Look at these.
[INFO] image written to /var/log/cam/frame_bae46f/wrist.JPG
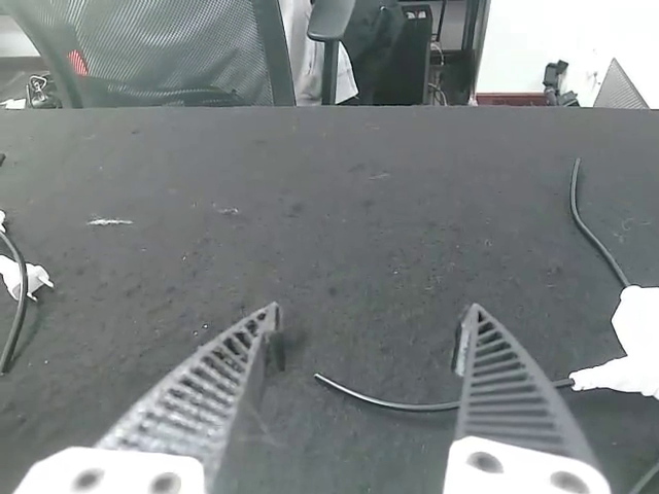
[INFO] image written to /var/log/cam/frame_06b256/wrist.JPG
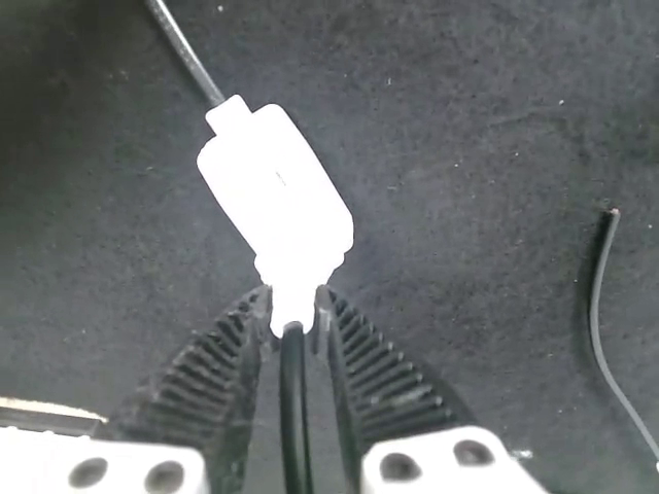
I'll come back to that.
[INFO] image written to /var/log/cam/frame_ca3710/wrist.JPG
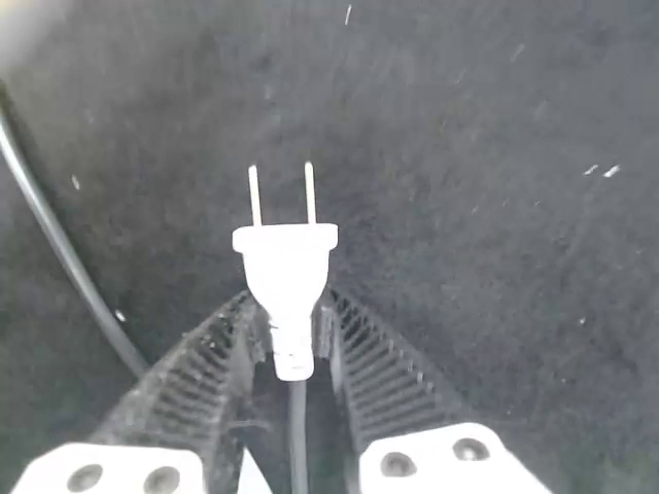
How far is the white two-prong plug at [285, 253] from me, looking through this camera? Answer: The depth of the white two-prong plug at [285, 253] is 11.7 cm.
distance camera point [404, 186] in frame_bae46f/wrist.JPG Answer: Point [404, 186] in frame_bae46f/wrist.JPG appears at a camera distance of 32.9 cm.
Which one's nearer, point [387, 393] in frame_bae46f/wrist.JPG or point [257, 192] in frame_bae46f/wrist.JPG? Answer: Between point [387, 393] in frame_bae46f/wrist.JPG and point [257, 192] in frame_bae46f/wrist.JPG, the lens is nearest to point [387, 393] in frame_bae46f/wrist.JPG.
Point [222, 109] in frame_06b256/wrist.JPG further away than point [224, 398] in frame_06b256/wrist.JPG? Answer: yes
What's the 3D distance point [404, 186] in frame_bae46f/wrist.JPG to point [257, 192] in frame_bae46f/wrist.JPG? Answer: A straight line from point [404, 186] in frame_bae46f/wrist.JPG to point [257, 192] in frame_bae46f/wrist.JPG would be 10.6 cm long.
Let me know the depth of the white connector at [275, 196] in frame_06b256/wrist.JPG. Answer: The estimated depth of the white connector at [275, 196] in frame_06b256/wrist.JPG from the camera is 13.5 cm.
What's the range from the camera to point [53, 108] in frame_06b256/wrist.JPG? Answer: The estimated depth of point [53, 108] in frame_06b256/wrist.JPG from the camera is 14.5 cm.
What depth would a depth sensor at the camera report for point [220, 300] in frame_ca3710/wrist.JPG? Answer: Judging by eye, point [220, 300] in frame_ca3710/wrist.JPG is 13.8 cm from the camera.
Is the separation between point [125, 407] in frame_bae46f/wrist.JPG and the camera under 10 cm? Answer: no
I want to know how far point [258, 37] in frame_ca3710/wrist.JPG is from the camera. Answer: Relative to the camera, point [258, 37] in frame_ca3710/wrist.JPG sits at a depth of 13.6 cm.
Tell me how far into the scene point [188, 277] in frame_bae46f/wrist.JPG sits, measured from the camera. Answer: Measured from the camera, point [188, 277] in frame_bae46f/wrist.JPG is 29.6 cm away.
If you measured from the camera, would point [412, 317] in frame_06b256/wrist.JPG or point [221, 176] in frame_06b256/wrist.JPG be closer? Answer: In the depth comparison of point [412, 317] in frame_06b256/wrist.JPG and point [221, 176] in frame_06b256/wrist.JPG, the closer one is point [221, 176] in frame_06b256/wrist.JPG.
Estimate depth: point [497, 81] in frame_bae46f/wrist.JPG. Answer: The camera sees point [497, 81] in frame_bae46f/wrist.JPG at a depth of 170.5 cm.
